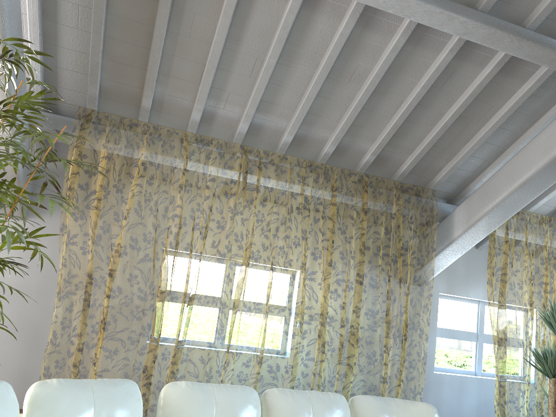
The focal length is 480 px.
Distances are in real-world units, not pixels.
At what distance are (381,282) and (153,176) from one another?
17.6 ft

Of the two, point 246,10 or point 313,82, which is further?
point 313,82

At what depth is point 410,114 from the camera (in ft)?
14.1

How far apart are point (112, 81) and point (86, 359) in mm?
7125

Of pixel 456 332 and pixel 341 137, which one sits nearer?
pixel 341 137

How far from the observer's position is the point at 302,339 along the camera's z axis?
9396 mm

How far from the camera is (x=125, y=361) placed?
9.16m

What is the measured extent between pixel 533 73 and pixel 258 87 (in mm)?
2262

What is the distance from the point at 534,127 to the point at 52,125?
425cm

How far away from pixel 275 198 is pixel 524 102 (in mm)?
6528

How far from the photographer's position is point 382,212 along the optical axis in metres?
10.3

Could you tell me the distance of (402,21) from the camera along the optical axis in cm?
355

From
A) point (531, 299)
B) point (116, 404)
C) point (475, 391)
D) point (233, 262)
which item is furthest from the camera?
point (531, 299)

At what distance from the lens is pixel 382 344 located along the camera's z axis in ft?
31.8

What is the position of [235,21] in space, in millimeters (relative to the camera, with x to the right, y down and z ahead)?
(-312, -1368, 3522)

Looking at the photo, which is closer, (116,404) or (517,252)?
(116,404)

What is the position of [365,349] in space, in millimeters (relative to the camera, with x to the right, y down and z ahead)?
(1739, 2805, 9548)

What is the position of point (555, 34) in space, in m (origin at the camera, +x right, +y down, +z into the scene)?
(2.11, -1.32, 3.66)

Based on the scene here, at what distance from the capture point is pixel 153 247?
390 inches

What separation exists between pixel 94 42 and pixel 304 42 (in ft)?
5.14

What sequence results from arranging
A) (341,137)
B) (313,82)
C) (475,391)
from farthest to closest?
1. (475,391)
2. (341,137)
3. (313,82)

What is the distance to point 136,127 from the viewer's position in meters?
10.3

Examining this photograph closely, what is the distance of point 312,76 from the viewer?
394 cm
